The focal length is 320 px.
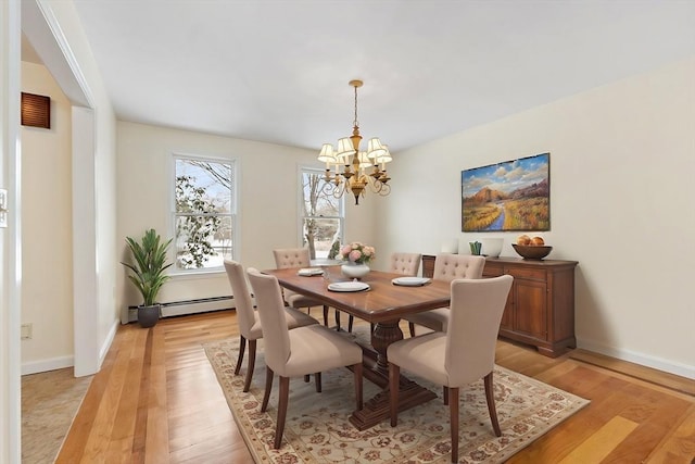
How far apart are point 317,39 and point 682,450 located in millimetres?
3319

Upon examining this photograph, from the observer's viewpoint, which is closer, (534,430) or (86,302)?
(534,430)

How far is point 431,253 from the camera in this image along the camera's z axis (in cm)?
489

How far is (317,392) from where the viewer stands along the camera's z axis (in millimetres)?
2350

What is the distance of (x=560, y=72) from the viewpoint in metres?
2.81

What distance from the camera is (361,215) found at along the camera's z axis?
235 inches

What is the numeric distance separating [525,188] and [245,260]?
3872 mm

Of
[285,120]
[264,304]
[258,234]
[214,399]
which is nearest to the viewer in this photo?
[264,304]

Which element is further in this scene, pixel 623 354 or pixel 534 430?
pixel 623 354

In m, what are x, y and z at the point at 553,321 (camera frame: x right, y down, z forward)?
(1.93, 0.84, 3.02)

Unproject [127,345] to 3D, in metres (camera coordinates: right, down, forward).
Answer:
(-2.26, 1.16, 3.31)

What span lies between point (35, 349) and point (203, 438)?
192cm

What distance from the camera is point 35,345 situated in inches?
104

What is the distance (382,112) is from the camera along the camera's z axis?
12.3 ft

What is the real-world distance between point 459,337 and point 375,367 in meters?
1.09

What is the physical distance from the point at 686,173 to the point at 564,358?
184 centimetres

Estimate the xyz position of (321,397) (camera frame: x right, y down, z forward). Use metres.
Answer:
(-0.18, 1.18, 2.30)

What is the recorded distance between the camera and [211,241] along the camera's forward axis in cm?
473

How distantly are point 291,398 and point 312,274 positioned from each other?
1.08 metres

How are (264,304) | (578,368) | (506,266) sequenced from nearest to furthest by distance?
1. (264,304)
2. (578,368)
3. (506,266)

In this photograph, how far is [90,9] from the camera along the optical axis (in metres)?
2.05

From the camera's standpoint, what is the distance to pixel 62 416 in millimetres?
2031

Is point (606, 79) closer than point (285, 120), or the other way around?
point (606, 79)
